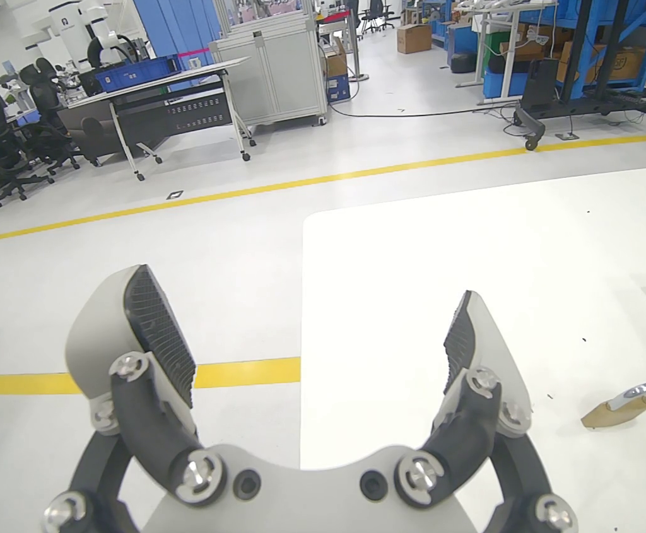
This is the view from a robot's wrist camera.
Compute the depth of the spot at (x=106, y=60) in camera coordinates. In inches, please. 99.0 in, roughly.
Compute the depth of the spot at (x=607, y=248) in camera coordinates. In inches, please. 14.4 in, roughly.
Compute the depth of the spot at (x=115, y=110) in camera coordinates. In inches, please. 94.2 in, roughly.
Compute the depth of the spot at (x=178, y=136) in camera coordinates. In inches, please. 139.1 in, roughly.
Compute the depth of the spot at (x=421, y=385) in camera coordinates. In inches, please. 11.1 in, roughly.
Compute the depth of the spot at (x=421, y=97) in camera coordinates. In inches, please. 125.6 in, roughly.
